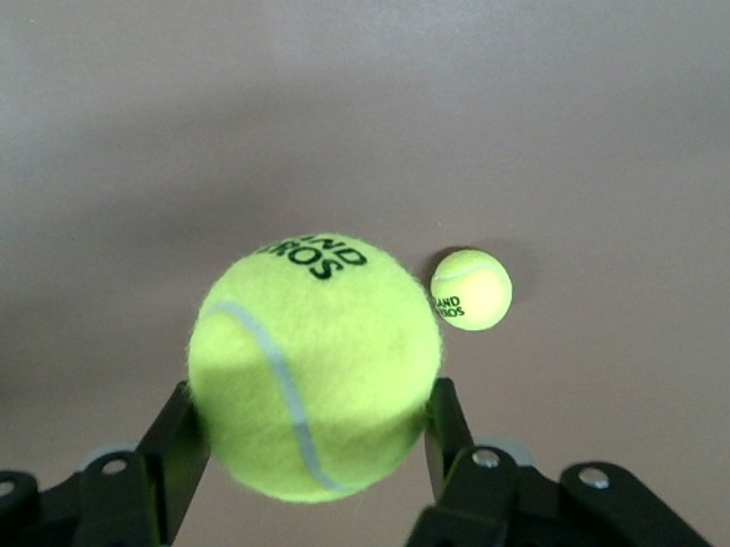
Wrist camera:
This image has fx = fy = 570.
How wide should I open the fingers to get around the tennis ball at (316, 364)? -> The tennis ball at (316, 364): about 6.0 cm.
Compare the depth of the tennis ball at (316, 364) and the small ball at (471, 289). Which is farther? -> It would be the small ball.
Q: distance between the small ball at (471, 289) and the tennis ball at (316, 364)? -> 34.8 cm or so.
